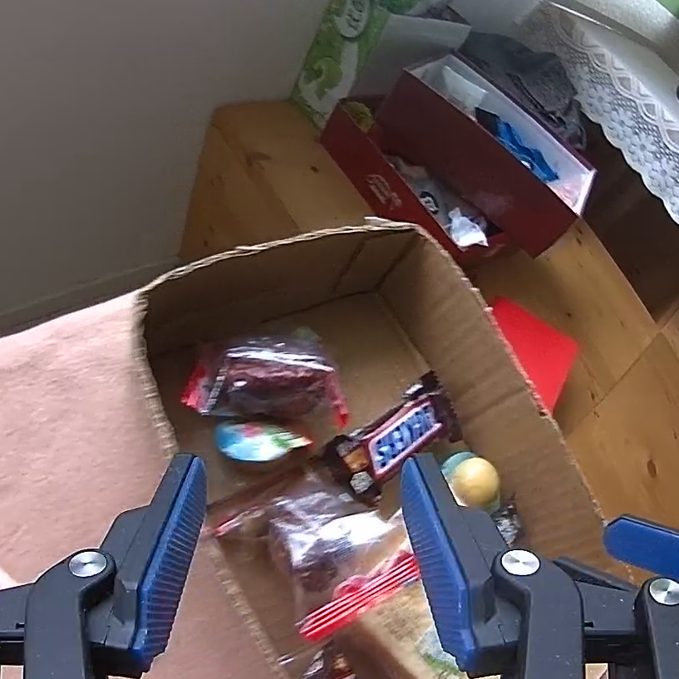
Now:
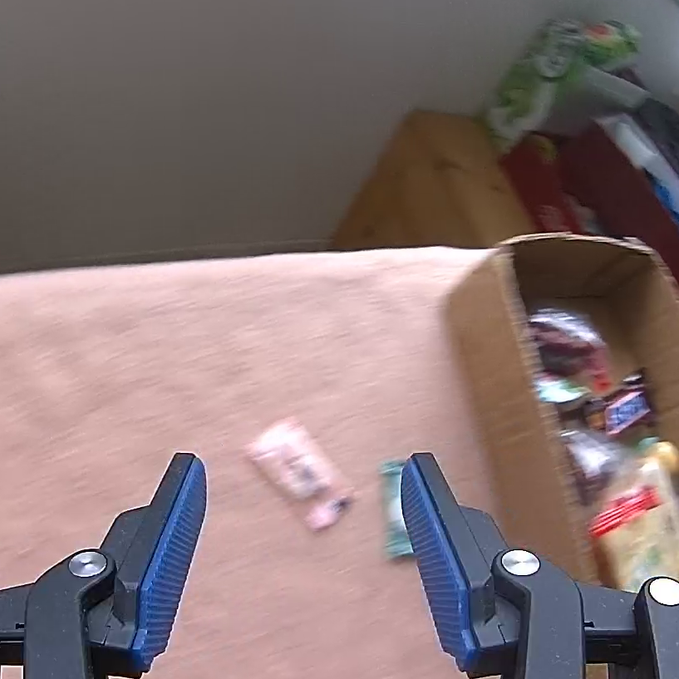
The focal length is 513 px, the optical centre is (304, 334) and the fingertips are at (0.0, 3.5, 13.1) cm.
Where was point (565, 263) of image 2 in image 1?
[279, 274]
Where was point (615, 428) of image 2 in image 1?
[387, 463]
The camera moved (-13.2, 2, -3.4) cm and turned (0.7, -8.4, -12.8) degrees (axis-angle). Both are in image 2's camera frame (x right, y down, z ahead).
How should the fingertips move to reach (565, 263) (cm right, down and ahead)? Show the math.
Match in image 1: (279, 274)
Lens distortion: too large to triangulate
Estimated depth ≈ 28.5 cm
Right of the camera ≈ 16.1 cm
Down from the camera ≈ -4.4 cm
Offset = (right, down, depth) − fingertips = (16.1, -4.4, 28.5) − (0.0, 3.5, 13.1) = (16.1, -7.9, 15.4) cm
Between the fingers? no
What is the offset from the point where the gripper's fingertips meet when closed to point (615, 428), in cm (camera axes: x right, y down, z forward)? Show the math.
Match in image 1: (387, 463)
Lens distortion: too large to triangulate
Estimated depth ≈ 26.8 cm
Right of the camera ≈ 19.0 cm
Down from the camera ≈ 5.7 cm
Offset = (right, down, depth) − fingertips = (19.0, 5.7, 26.8) − (0.0, 3.5, 13.1) = (19.0, 2.2, 13.7) cm
Between the fingers? no
